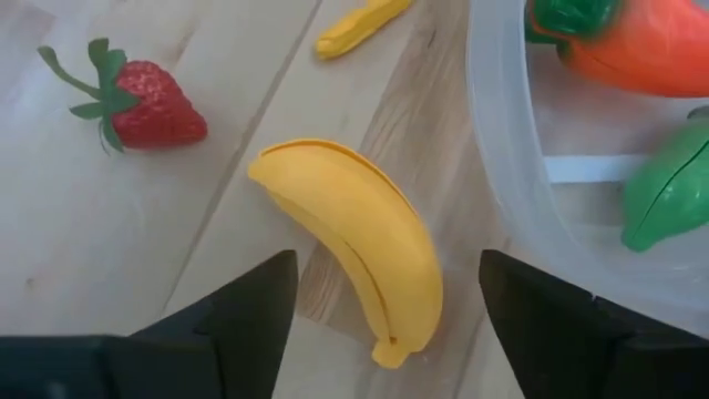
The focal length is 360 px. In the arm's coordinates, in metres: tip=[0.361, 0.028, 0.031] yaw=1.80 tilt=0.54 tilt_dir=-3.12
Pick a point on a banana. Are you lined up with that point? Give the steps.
Banana: at (352, 244)
Where the gripper would land: (381, 264)
Offset right in the image ≈ -0.010 m
Offset up in the image ≈ 0.007 m
Image right, in the arm's axes = (cos(yaw), sin(yaw)) = (cos(1.80), sin(1.80)) = (-0.227, 0.974)
Image up, in the arm's axes = (-sin(yaw), cos(yaw)) = (-0.974, -0.227)
Move = offset right · image right + offset up · image up = -0.010 · (-0.227, 0.974) + 0.007 · (-0.974, -0.227) = (-0.005, -0.011) m
New position = tip + move = (0.361, 0.028) + (-0.005, -0.011) = (0.356, 0.017) m
Distance to move = √((-0.005)² + (-0.011)²) = 0.012 m
Lined up (within 0.02 m)? 0.012 < 0.02, so yes
